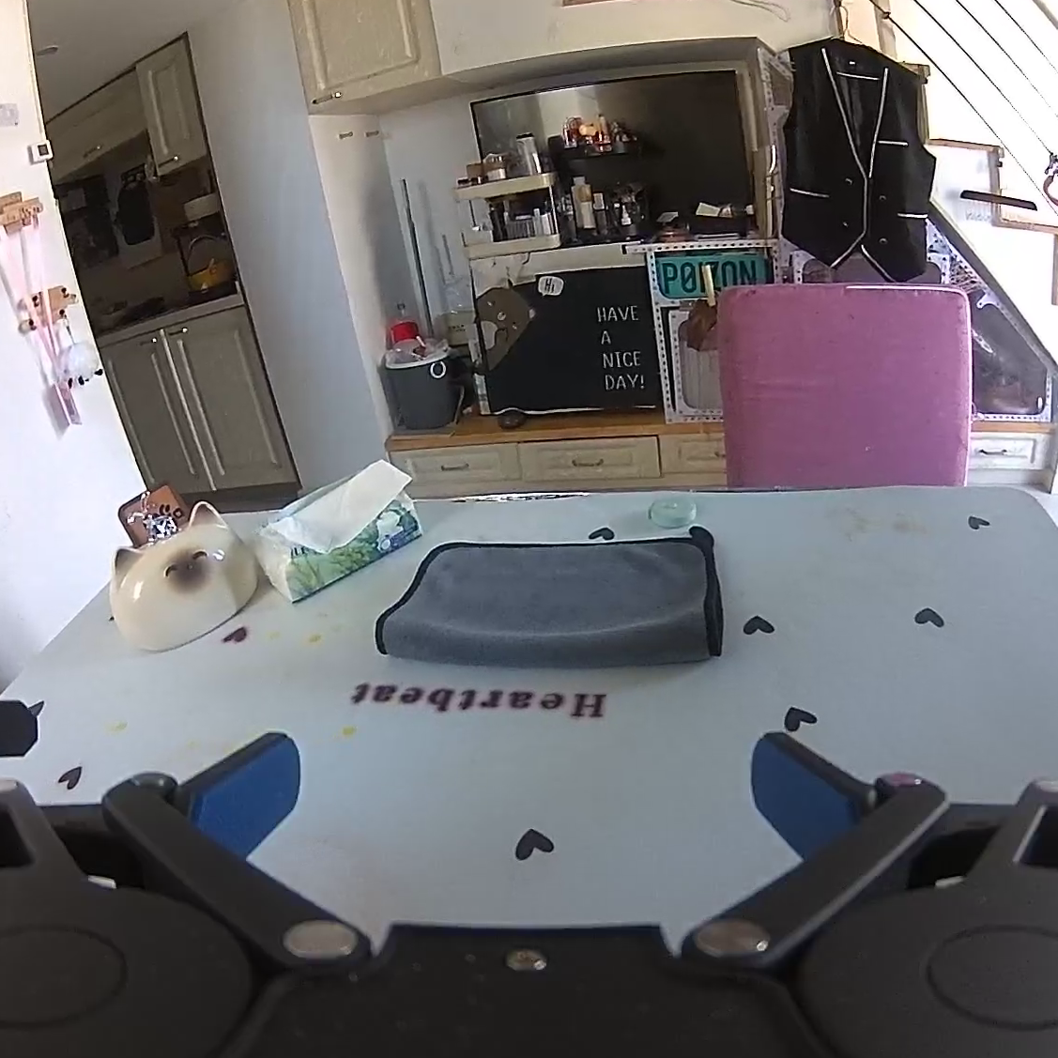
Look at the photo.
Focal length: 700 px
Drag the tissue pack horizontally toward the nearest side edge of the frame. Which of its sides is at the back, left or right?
right
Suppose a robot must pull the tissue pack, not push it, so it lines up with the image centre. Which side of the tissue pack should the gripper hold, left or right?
right
